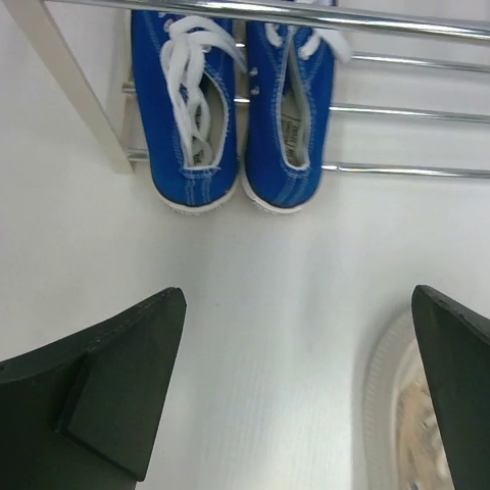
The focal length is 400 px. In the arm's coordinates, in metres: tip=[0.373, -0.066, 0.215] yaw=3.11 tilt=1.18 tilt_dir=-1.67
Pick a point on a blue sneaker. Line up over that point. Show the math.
Blue sneaker: at (183, 55)
Spot straight below the gripper: (258, 336)
Offset right in the picture: about -0.061 m
Offset up in the picture: about 0.154 m
Picture right, in the arm's axes = (cos(yaw), sin(yaw)) = (cos(3.11), sin(3.11)) = (-1.000, 0.032)
Picture up, in the arm's axes = (-sin(yaw), cos(yaw)) = (-0.032, -1.000)
Move = offset right * picture right + offset up * picture up = -0.061 * (-1.000, 0.032) + 0.154 * (-0.032, -1.000) = (0.056, -0.156) m
Target = tip + move = (0.373, -0.066) + (0.056, -0.156) = (0.429, -0.222) m
Length of the move = sqrt(0.056^2 + (-0.156)^2) = 0.166 m
Lined up to begin with (within 0.02 m)? 0.166 >= 0.02, so no
